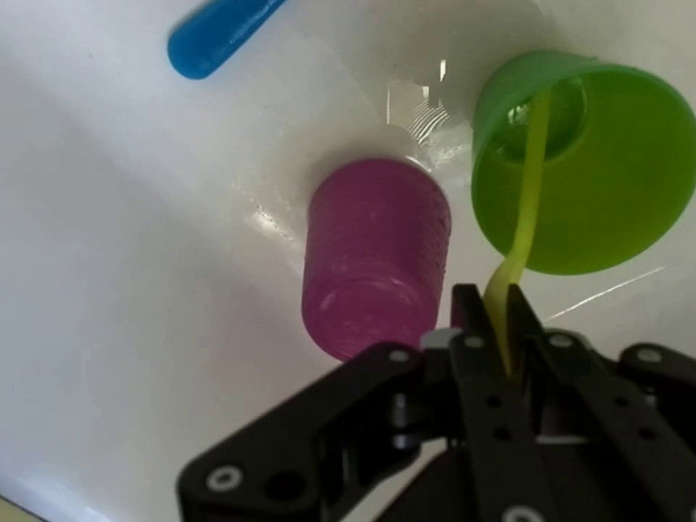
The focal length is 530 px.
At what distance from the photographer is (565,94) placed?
0.765 ft

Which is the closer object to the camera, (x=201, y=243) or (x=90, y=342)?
(x=90, y=342)

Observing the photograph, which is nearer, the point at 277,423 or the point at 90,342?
the point at 277,423

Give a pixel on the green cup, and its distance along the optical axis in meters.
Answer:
[593, 175], 0.221 meters

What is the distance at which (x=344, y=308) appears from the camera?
0.215 meters

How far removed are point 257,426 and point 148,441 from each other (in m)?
0.139

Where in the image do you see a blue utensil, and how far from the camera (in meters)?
(220, 36), 0.240 meters

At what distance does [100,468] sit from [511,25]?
241mm

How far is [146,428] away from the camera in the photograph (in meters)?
0.216

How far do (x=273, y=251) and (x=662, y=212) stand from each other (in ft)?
0.627

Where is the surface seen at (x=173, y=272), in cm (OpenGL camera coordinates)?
(-8.1, -0.6, -25.6)

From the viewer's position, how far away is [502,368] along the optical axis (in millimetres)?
113

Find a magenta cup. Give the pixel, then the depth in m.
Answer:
(375, 254), 0.214 m

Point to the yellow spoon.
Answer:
(531,180)

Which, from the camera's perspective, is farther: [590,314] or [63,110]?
[590,314]

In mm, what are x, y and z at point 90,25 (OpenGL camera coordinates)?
(-113, 104, -243)

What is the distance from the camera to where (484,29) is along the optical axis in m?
0.230

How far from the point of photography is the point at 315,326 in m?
0.224

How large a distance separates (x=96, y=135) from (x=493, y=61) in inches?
7.26

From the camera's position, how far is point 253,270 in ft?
0.965

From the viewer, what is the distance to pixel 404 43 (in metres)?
0.237
